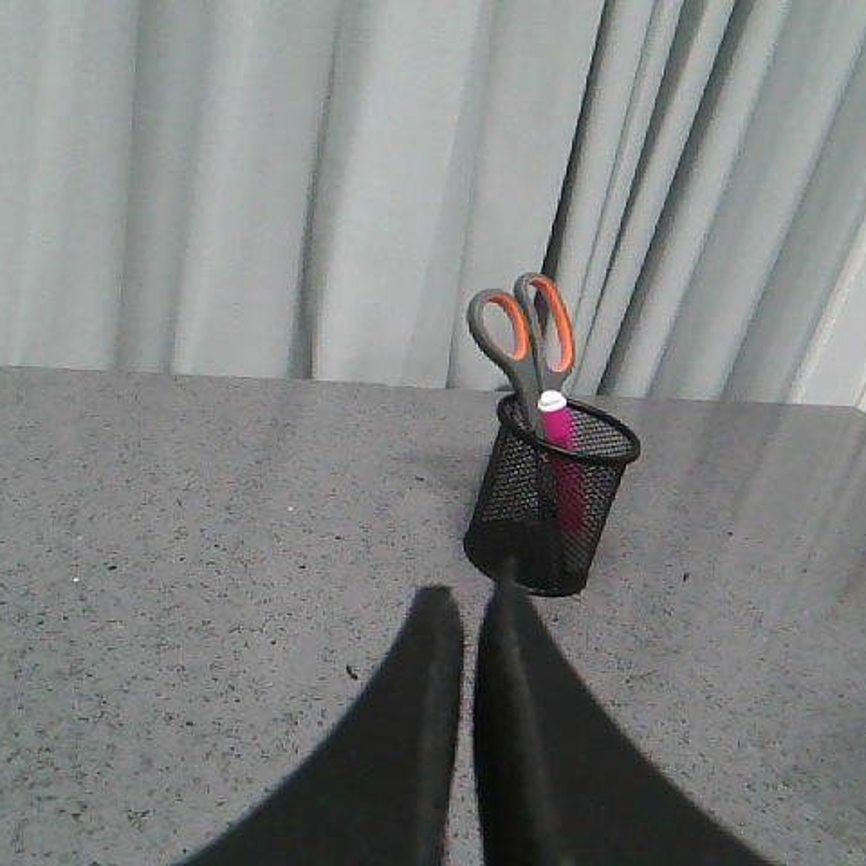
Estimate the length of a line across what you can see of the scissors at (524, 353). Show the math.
Physical span: about 5.0 cm
Edges: (499, 366), (570, 331)
Apparent span = sqrt((570 - 499)^2 + (366 - 331)^2) = 79 px
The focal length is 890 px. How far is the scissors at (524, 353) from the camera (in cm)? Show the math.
Depth = focal length * physical span / apparent span = 890 * 5.0 / 79 = 56.3 cm
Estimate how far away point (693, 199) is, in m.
0.869
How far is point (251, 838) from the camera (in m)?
0.063
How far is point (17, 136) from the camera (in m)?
0.537
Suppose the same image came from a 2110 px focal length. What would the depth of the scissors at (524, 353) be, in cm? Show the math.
Depth = focal length * physical span / apparent span = 2110 * 5.0 / 79 = 133.5 cm
